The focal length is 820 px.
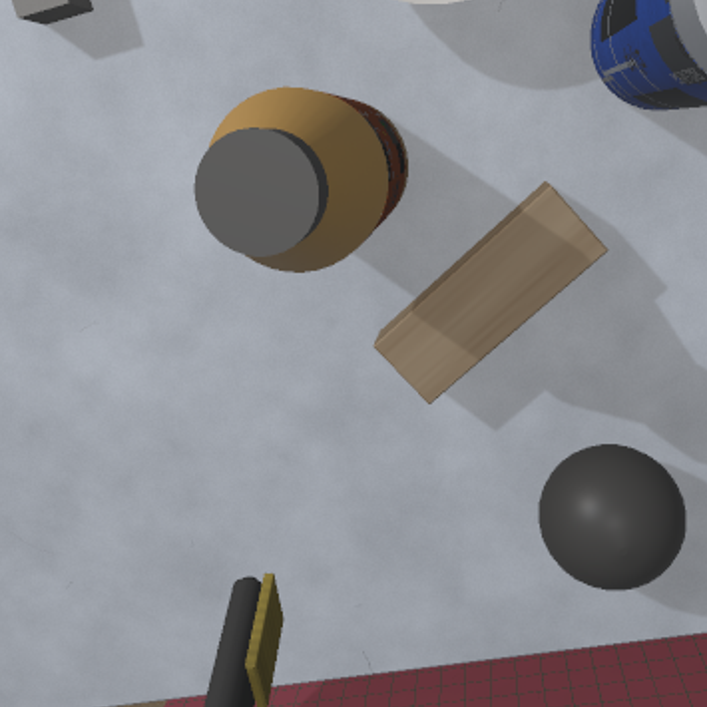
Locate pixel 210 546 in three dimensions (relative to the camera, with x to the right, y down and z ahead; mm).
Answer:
(-65, 89, 381)

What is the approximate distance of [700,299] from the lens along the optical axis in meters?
0.321

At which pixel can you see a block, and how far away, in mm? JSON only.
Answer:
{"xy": [488, 293], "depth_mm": 306}

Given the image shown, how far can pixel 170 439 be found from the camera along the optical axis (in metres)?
0.369

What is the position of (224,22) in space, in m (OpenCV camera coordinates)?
(-0.049, -0.127, 0.319)

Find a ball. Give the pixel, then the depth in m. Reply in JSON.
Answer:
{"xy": [612, 516], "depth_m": 0.293}

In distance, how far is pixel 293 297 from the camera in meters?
0.344

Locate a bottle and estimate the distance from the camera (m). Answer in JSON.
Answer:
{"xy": [287, 182], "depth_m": 0.195}

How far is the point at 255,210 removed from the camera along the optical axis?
197mm

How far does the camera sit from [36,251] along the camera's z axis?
355mm

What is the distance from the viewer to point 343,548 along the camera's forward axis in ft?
1.220

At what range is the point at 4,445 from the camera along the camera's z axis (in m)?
0.381

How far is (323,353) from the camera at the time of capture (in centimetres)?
34.9
